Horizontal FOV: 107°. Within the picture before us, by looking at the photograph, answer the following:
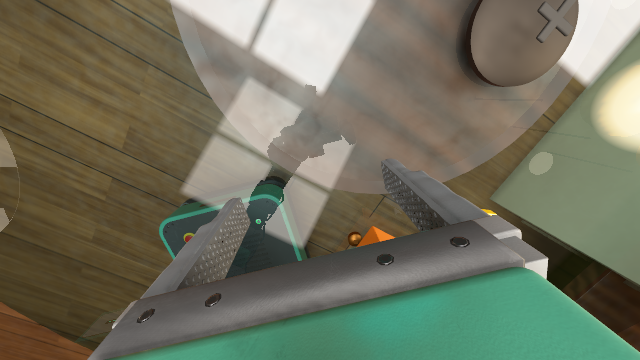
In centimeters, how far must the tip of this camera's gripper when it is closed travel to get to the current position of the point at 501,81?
22.0

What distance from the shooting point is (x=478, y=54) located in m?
0.225

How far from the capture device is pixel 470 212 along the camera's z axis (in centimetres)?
9.3

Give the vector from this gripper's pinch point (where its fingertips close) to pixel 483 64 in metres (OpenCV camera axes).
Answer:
(0.162, -0.121, 0.043)

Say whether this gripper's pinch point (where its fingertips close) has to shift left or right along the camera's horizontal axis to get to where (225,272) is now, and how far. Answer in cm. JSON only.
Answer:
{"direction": "left", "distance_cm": 4.9}

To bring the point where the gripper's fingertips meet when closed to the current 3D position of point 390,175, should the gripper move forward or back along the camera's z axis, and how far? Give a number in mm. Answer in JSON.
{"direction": "back", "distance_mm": 25}

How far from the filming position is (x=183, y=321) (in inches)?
2.50

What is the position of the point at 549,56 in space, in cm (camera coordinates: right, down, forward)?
(21.8, -11.7, 22.5)

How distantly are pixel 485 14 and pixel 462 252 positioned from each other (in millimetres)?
253

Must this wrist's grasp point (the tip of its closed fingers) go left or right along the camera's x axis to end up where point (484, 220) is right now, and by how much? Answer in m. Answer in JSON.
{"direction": "right", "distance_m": 0.064}

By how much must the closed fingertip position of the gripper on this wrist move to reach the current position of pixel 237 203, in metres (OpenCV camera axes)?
(-0.056, 0.007, -0.010)

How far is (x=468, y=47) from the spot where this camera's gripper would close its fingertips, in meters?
0.207

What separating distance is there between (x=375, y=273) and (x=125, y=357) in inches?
2.52

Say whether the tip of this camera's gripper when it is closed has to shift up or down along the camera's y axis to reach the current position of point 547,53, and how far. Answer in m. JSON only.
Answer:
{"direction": "up", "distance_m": 0.130}

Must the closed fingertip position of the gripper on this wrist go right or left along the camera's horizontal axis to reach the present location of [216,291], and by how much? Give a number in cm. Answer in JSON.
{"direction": "left", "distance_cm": 2.6}

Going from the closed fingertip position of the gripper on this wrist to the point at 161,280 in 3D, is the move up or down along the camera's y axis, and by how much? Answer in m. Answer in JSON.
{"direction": "down", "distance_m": 0.034}

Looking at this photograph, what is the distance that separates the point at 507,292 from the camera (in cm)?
4.8

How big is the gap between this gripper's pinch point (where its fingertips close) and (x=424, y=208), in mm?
92

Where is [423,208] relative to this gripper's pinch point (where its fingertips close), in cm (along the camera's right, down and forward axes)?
(5.5, 0.4, -7.2)

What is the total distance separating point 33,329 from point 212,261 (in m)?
2.071
